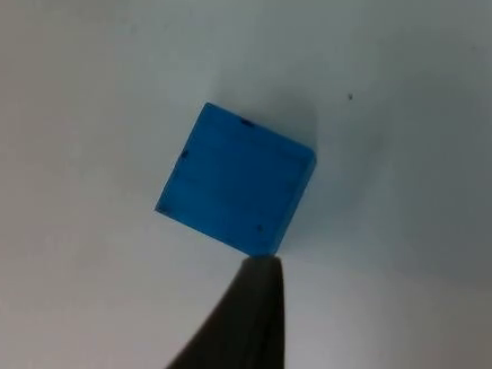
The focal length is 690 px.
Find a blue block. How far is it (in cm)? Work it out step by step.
Pixel: (239, 177)
Opposite edges: (212, 237), (263, 128)
Span in pixels = sqrt((263 - 212)**2 + (237 - 128)**2) = 120 px
True span ~ 4.9 cm
Depth = focal length * true span / span in pixels = 690 * 4.9 / 120 = 28.2 cm
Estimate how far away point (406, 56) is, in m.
0.334
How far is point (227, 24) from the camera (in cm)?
34.2
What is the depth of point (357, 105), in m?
0.332
